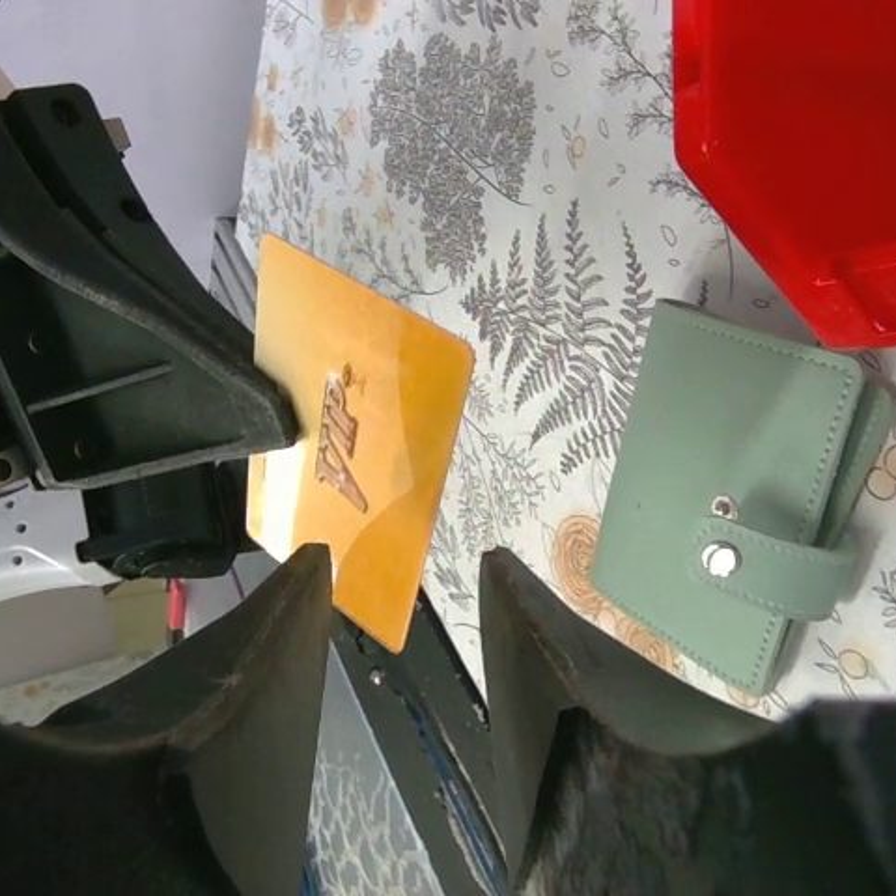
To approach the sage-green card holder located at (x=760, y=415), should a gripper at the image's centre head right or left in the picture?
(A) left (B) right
(B)
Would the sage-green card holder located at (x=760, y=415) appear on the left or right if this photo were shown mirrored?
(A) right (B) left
(B)
